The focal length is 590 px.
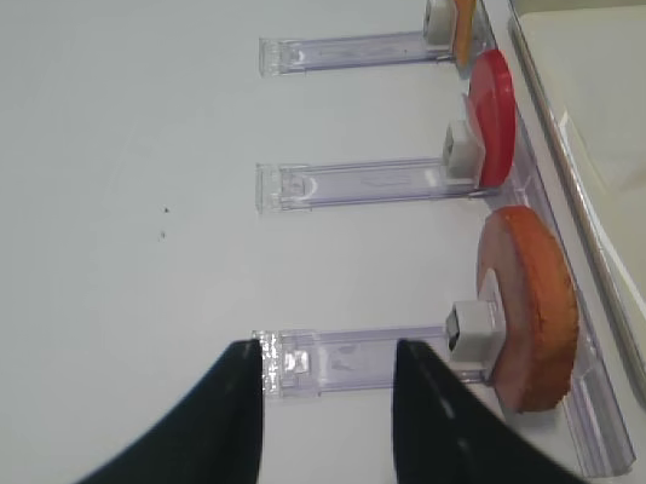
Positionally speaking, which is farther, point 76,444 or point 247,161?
point 247,161

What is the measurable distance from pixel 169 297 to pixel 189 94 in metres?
0.193

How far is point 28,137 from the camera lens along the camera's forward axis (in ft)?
1.576

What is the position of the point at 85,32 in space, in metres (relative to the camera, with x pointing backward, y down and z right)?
(-0.555, -0.197, -0.223)

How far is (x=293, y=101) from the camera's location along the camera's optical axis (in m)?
0.479

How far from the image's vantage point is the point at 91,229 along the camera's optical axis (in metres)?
0.422

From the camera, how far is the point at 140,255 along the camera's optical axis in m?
0.403

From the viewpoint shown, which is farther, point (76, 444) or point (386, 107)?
point (386, 107)

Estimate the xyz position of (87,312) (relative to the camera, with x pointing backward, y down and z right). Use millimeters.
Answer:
(-382, 45, -150)

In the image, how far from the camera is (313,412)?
329 mm

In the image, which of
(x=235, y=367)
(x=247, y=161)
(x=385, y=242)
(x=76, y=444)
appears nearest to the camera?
(x=235, y=367)

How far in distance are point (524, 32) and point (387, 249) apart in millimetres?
239

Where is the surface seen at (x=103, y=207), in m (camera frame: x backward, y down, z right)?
(-0.432, -0.025, -0.160)

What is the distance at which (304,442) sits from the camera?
0.320 meters

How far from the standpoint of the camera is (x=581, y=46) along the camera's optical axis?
0.473 m

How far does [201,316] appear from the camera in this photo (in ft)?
1.221

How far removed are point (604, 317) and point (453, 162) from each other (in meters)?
0.128

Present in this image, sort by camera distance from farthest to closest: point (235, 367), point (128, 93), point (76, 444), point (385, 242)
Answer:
point (128, 93), point (385, 242), point (76, 444), point (235, 367)

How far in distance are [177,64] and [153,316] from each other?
24.7cm

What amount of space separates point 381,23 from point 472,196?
217mm

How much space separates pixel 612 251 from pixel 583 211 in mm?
30

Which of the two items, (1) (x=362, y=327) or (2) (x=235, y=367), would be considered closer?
(2) (x=235, y=367)

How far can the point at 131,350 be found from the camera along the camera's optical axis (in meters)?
0.364
